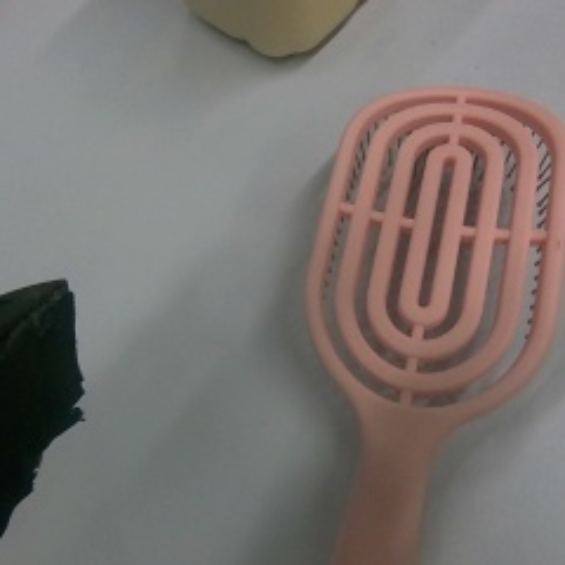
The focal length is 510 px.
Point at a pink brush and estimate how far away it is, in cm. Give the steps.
Location: (436, 269)
Opposite edges: (310, 314), (546, 344)
Apparent size = √((546 − 310)² + (344 − 314)²) = 238 px
Physical size ≈ 6.6 cm
Distance = focal length × physical size ÷ apparent size = 510 × 6.6 ÷ 238 = 14.1 cm
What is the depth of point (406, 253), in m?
0.162
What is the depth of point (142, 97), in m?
0.243
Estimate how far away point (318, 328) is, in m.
0.156
